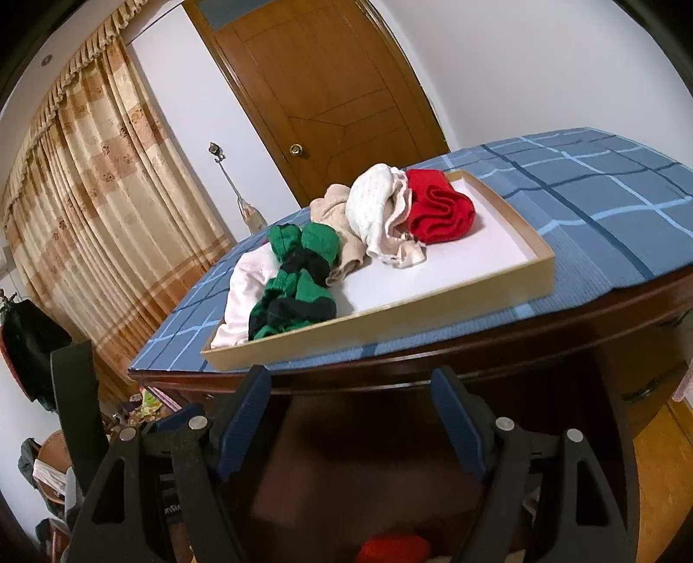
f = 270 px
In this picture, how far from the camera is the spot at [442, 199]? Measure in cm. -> Maybe 22.1 centimetres.
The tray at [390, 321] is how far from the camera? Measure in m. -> The camera is 0.169 metres from the tray at [390, 321].
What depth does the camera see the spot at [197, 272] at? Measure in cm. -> I'd say 139.1 centimetres.
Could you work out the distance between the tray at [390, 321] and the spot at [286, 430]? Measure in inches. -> Somewhere around 11.0 inches.
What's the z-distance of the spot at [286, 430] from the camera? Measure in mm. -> About 348 millimetres.
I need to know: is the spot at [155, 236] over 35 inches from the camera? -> Yes.
